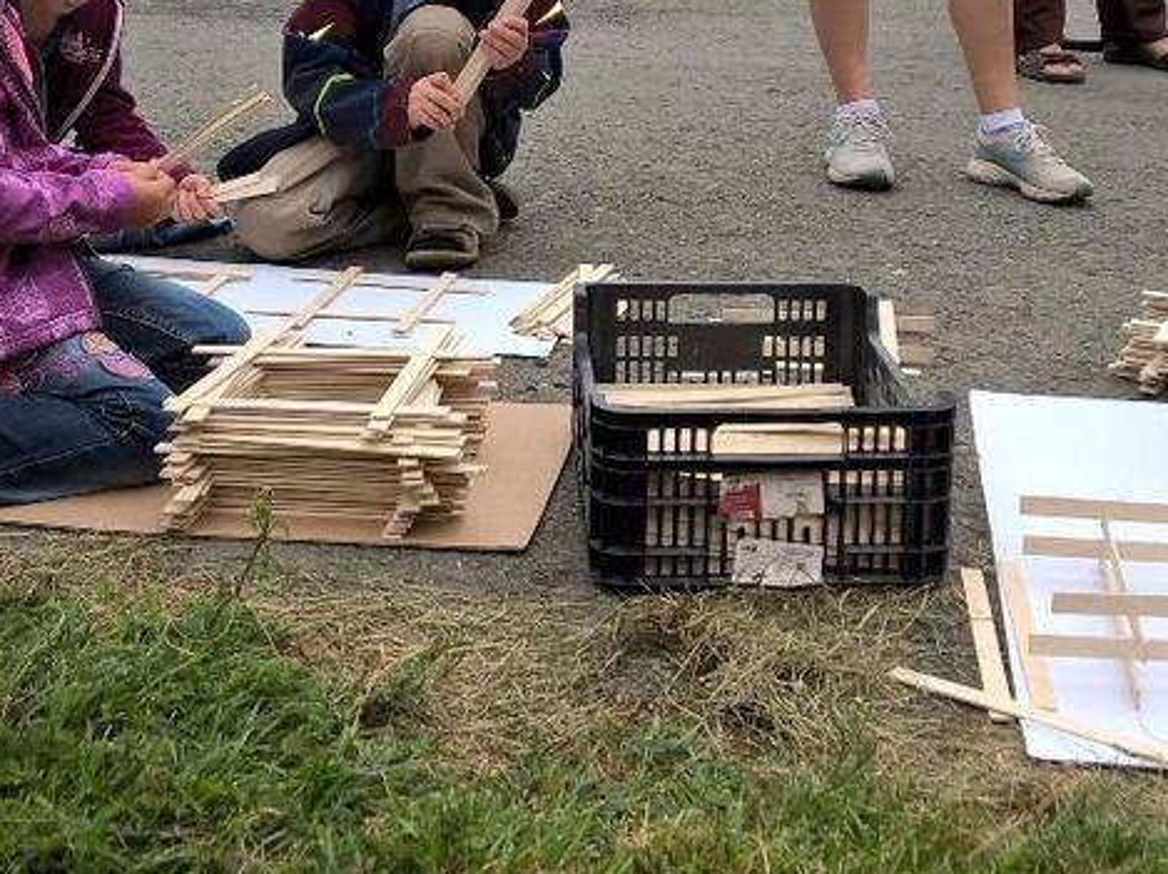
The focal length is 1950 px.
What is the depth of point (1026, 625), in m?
2.61
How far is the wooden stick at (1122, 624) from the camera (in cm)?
265.2
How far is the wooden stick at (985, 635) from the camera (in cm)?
259.4
